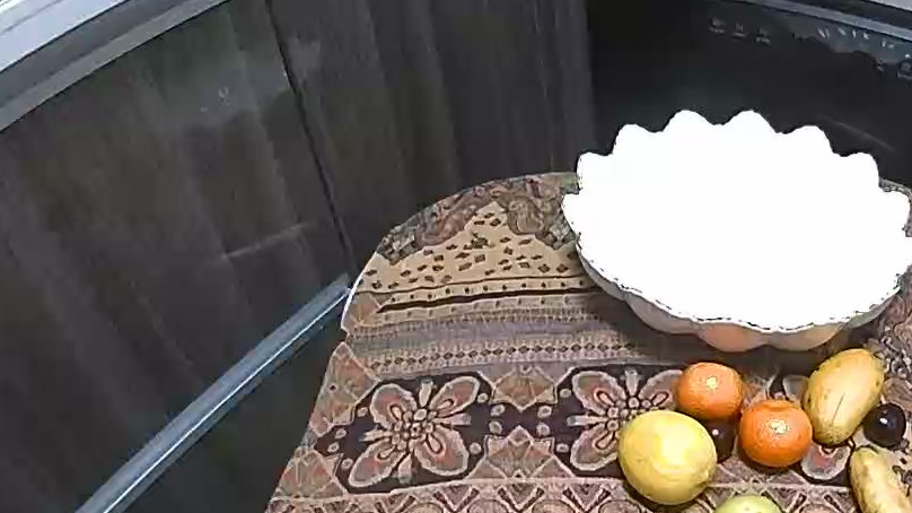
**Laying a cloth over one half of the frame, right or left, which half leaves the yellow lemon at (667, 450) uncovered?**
Left

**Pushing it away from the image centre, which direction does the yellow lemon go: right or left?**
Right

